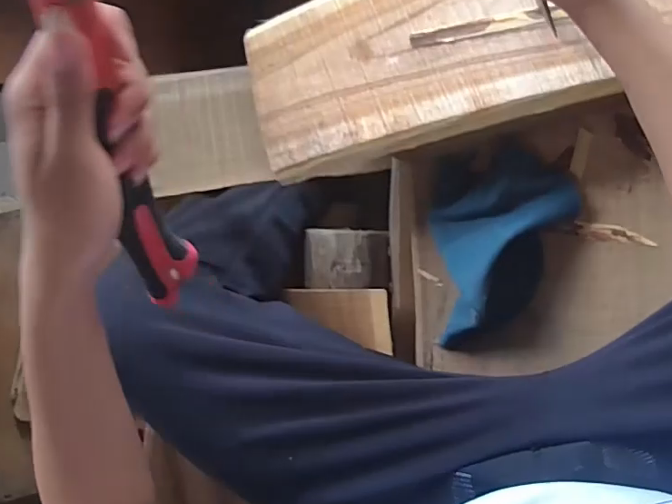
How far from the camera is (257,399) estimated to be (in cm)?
42.4

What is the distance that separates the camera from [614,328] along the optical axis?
21.76 inches

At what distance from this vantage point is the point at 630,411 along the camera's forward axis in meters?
0.38

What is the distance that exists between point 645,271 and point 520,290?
13.8 cm

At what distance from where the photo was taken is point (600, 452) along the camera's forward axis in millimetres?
372

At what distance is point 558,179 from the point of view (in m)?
0.54

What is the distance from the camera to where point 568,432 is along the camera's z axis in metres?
0.39

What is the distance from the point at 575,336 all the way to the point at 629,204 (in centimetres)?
15.7

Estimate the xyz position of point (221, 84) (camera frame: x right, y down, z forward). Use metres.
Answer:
(-0.162, -0.223, 0.734)

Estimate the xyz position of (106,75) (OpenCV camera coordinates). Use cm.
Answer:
(-10.1, -7.1, 21.8)

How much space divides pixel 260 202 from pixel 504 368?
0.34m

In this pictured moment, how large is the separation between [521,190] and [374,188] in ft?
0.98

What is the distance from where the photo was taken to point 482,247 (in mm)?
526

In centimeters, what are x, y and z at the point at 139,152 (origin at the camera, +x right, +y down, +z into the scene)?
(-9.7, -4.5, 25.7)

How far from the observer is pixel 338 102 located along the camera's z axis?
0.52m

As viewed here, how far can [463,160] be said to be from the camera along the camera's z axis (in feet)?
1.90

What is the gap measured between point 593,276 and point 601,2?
14.17 inches
